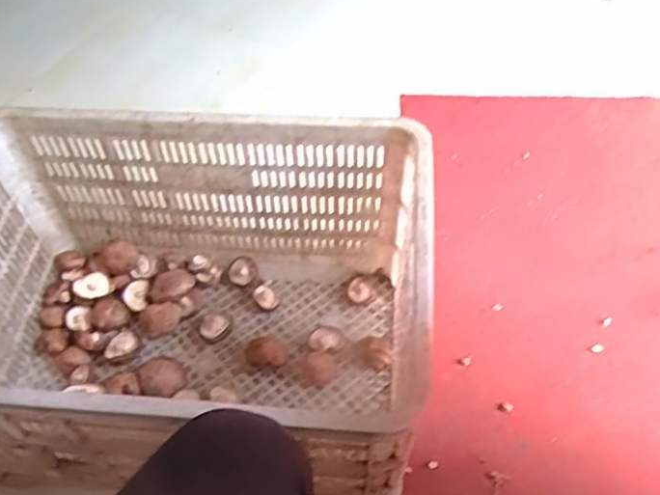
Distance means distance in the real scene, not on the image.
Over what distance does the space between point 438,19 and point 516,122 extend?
1.783 feet

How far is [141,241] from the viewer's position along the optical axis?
3.164ft

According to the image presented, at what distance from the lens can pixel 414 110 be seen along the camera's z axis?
1.20 m

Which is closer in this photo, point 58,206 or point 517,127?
point 58,206

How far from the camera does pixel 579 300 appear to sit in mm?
958

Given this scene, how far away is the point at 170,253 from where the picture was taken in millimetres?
977

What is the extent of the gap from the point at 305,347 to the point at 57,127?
45.0cm

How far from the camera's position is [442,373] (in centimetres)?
86.7

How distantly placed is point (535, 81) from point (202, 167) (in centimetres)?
107.8

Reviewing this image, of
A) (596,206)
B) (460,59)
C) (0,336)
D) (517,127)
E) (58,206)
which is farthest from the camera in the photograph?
(460,59)

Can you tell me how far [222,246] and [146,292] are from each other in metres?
0.14

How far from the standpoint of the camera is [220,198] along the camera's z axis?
2.874 feet

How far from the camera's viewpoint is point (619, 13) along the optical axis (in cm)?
147.1

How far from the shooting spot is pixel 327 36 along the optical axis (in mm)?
1638

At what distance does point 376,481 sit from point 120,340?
1.462 ft

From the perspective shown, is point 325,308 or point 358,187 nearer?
point 358,187

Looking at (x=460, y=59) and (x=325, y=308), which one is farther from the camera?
(x=460, y=59)

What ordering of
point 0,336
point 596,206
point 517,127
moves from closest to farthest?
point 0,336 → point 596,206 → point 517,127

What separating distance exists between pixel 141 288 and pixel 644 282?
789 millimetres

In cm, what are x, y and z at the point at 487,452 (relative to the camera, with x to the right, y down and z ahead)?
(21.1, 27.5, 80.7)

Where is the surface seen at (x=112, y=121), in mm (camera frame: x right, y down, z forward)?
(-279, -160, 787)

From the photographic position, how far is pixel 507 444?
2.672 ft

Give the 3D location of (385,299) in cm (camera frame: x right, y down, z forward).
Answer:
(8.6, 8.3, 95.6)
